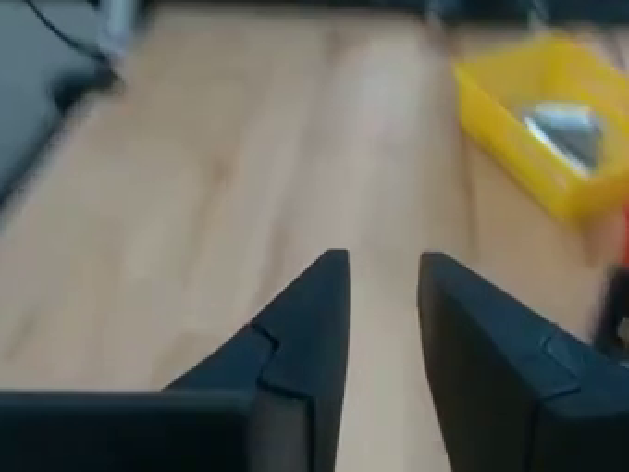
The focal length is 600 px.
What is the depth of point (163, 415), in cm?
3.4
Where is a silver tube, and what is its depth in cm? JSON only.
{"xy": [563, 128], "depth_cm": 46.6}
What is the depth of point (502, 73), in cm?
49.2
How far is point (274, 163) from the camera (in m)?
0.466
